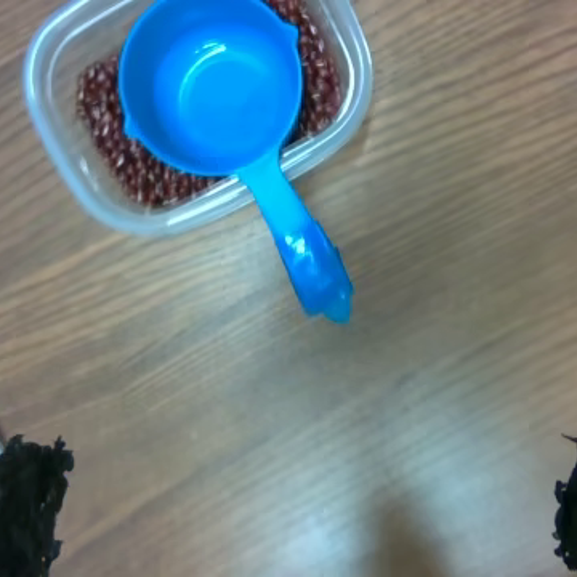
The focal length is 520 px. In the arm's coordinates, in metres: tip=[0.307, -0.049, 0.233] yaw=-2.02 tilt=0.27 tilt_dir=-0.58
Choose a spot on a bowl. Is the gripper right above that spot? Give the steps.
Bowl: pixel (84, 32)
Spot straight below the gripper: (308, 308)
Error right in the image ≈ -0.109 m
Error up in the image ≈ 0.130 m
Image right, in the arm's axes = (cos(yaw), sin(yaw)) = (cos(-2.02), sin(-2.02)) = (-0.434, -0.901)
Image up, in the arm's axes = (-sin(yaw), cos(yaw)) = (0.901, -0.434)
Move = error right · image right + error up · image up = -0.109 · (-0.434, -0.901) + 0.130 · (0.901, -0.434) = (0.164, 0.042) m
Goal = tip + move = (0.307, -0.049) + (0.164, 0.042) = (0.471, -0.007) m
Length of the move = √(0.164² + 0.042²) = 0.169 m
Lined up (within 0.02 m)? 0.169 ≥ 0.02, so no
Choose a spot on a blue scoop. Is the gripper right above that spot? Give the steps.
Blue scoop: pixel (212, 69)
Spot straight below the gripper: (308, 308)
Error right in the image ≈ -0.053 m
Error up in the image ≈ 0.121 m
Image right, in the arm's axes = (cos(yaw), sin(yaw)) = (cos(-2.02), sin(-2.02)) = (-0.434, -0.901)
Image up, in the arm's axes = (-sin(yaw), cos(yaw)) = (0.901, -0.434)
Move = error right · image right + error up · image up = -0.053 · (-0.434, -0.901) + 0.121 · (0.901, -0.434) = (0.132, -0.005) m
Goal = tip + move = (0.307, -0.049) + (0.132, -0.005) = (0.439, -0.054) m
Length of the move = √(0.132² + (-0.005)²) = 0.132 m
Lined up (within 0.02 m)? 0.132 ≥ 0.02, so no
